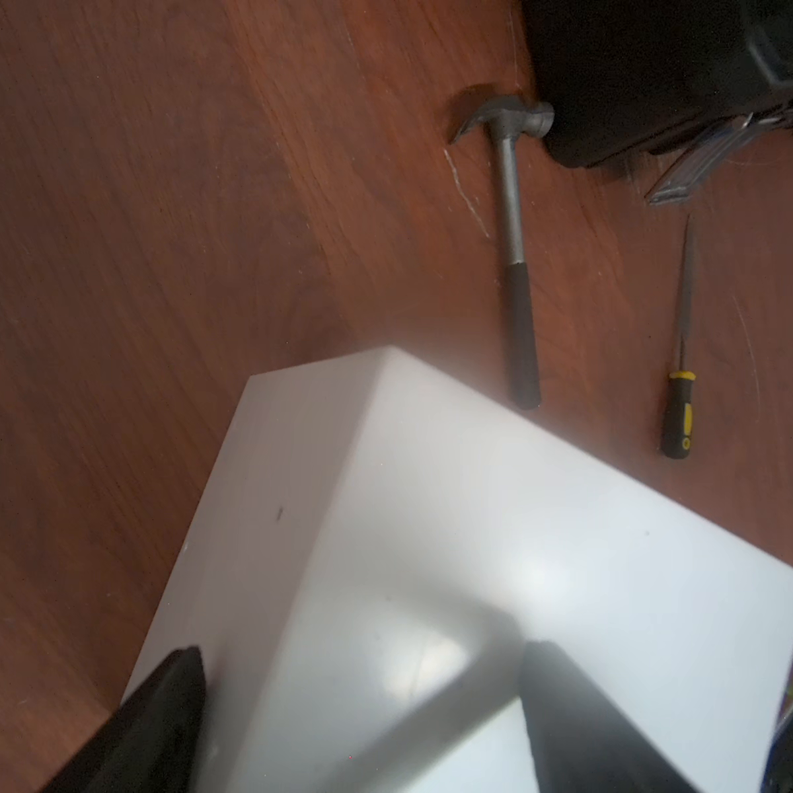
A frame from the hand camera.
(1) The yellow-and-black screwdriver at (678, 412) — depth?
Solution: 32.7 centimetres.
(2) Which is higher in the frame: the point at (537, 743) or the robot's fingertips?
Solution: The robot's fingertips.
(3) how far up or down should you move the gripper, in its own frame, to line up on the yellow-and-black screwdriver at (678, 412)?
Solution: Down 6.5 centimetres.
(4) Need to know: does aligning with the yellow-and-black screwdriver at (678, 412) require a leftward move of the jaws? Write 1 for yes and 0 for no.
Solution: 0
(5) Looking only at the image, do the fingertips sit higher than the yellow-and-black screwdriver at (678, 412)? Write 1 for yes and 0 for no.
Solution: 0.
